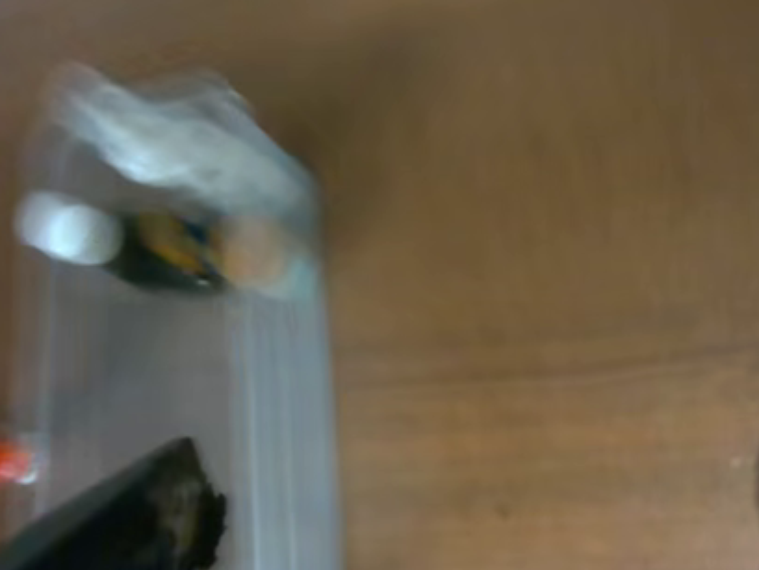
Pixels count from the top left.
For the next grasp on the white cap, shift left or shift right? Left
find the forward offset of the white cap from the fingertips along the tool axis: Roughly 213 mm
